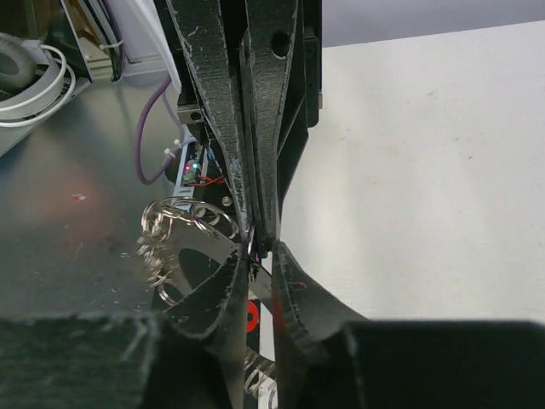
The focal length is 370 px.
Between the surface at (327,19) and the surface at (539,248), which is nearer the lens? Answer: the surface at (539,248)
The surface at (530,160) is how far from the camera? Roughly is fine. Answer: 19 inches
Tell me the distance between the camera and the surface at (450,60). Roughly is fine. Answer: 24 inches
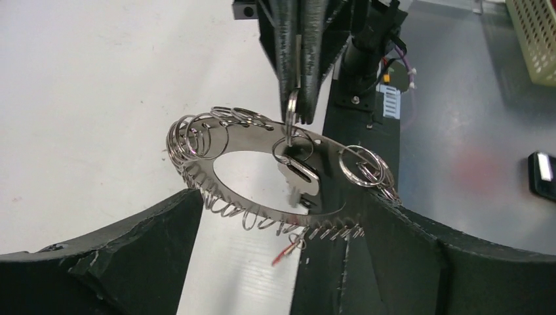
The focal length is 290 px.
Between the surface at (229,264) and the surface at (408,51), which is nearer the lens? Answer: the surface at (229,264)
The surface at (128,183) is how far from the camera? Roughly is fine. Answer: 16 inches
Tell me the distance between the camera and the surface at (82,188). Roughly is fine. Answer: 15 inches
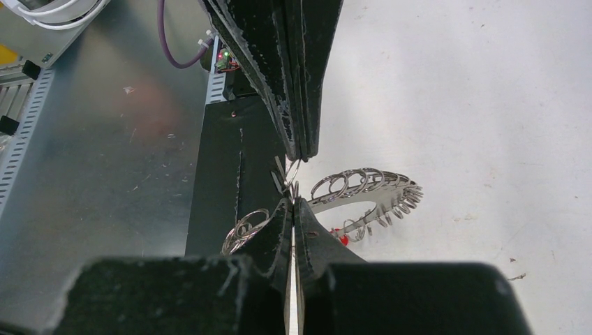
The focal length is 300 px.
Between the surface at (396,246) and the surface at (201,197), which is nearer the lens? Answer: the surface at (396,246)
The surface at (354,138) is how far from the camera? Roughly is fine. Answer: 15 inches
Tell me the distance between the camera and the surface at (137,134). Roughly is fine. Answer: 19 inches
